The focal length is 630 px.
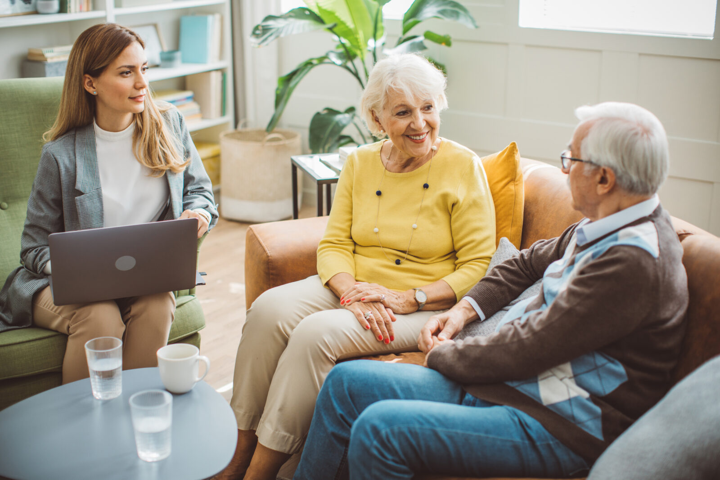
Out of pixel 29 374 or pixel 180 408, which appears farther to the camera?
pixel 29 374

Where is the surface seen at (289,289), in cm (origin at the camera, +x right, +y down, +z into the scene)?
(-20, 14, 178)

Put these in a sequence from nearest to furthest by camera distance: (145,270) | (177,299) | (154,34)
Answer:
(145,270) → (177,299) → (154,34)

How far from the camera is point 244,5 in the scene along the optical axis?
12.8 ft

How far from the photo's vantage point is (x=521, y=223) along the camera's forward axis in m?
1.81

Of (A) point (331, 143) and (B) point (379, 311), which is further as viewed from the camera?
(A) point (331, 143)

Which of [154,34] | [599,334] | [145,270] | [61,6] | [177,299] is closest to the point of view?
[599,334]

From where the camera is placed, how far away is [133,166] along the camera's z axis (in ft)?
6.11

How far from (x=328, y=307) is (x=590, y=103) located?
6.21ft

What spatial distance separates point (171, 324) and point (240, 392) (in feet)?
1.07

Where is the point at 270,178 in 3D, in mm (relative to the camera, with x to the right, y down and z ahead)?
(-521, -358, 3672)

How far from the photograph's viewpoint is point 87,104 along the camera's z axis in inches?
71.8

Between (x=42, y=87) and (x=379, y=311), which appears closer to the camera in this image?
(x=379, y=311)

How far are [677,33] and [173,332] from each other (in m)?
2.43

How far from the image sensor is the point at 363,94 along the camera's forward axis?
1829 millimetres

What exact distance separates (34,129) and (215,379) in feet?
3.31

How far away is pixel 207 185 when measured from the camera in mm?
2025

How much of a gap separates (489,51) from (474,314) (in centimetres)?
200

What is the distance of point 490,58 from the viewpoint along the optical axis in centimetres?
318

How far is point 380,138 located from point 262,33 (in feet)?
2.52

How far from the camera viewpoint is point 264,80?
402cm

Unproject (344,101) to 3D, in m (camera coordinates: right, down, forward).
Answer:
(-0.09, -0.84, 3.83)

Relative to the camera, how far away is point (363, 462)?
3.96 feet
